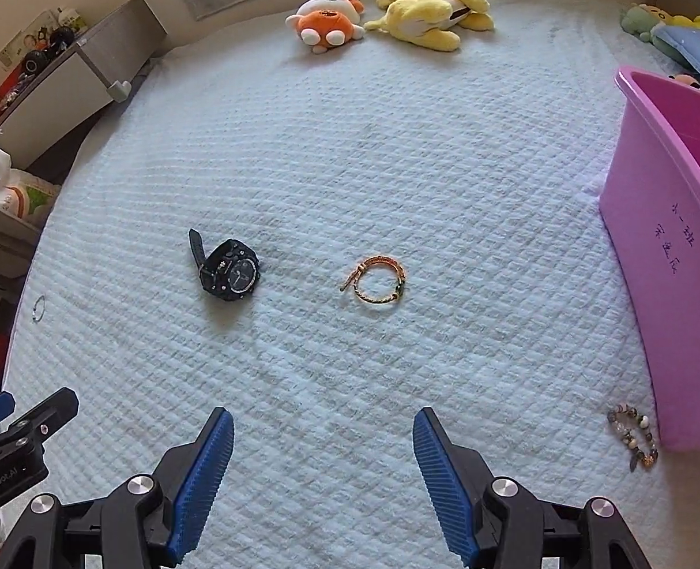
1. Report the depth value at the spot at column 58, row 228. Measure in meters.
0.556
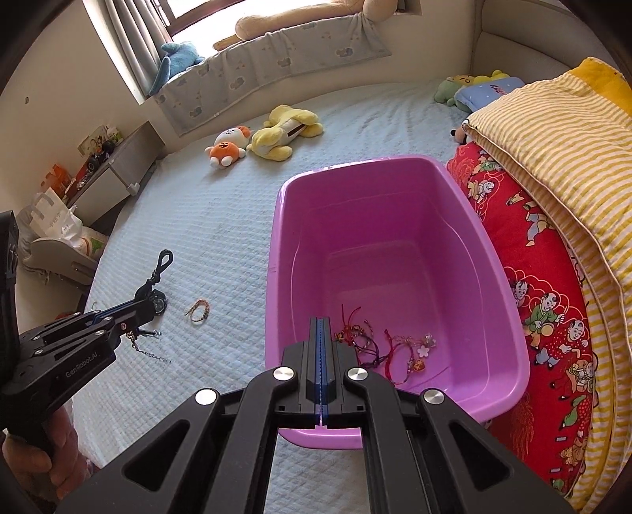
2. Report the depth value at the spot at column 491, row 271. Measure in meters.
0.210
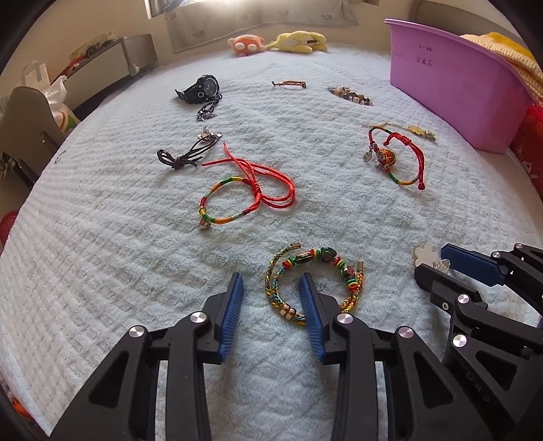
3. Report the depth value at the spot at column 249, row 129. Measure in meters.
0.219
